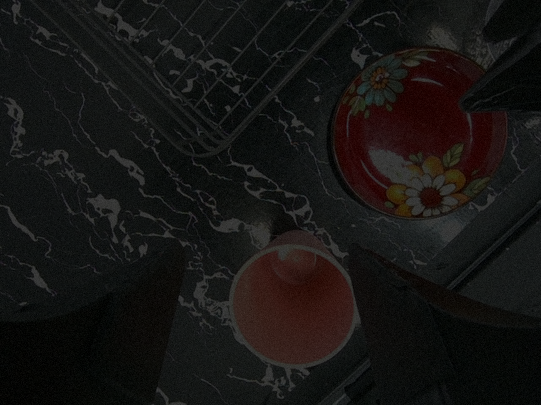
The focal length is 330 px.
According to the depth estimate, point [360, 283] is 131 mm from the camera.
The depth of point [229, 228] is 351 mm.
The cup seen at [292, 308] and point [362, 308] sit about 177 mm from each other.
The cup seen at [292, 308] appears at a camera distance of 297 mm.
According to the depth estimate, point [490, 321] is 61 mm from the camera.
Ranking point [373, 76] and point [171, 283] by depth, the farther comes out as point [373, 76].
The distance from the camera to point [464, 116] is 307 mm.
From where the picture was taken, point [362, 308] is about 128 mm away.
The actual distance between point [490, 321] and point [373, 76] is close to 289 mm.
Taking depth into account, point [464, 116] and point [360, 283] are 255 mm apart.
